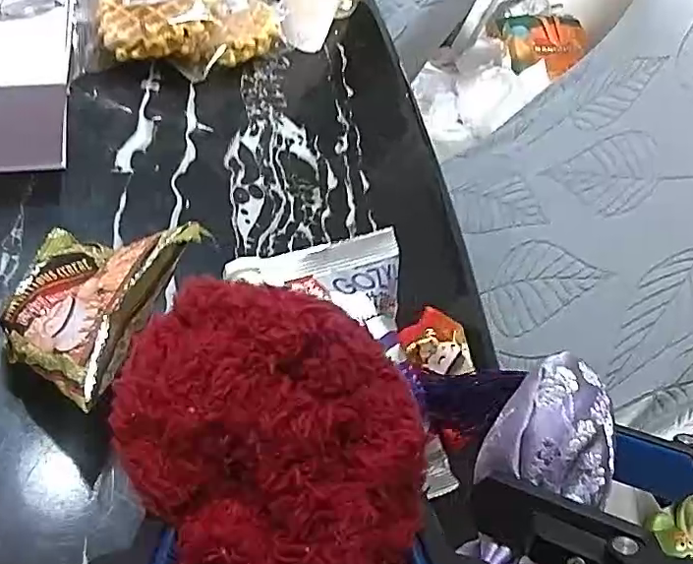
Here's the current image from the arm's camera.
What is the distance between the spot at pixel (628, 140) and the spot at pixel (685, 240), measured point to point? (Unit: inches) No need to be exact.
5 in.
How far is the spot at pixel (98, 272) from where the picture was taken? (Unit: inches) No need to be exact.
9 in.
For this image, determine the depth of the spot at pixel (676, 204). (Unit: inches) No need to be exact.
19 in.
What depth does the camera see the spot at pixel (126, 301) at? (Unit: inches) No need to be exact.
8 in.
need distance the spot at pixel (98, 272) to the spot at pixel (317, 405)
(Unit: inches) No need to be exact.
6 in.
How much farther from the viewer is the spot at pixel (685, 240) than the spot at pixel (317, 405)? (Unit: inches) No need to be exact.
15 in.
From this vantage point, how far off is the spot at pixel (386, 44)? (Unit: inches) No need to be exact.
21 in.
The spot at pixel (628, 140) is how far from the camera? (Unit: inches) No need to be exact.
21 in.
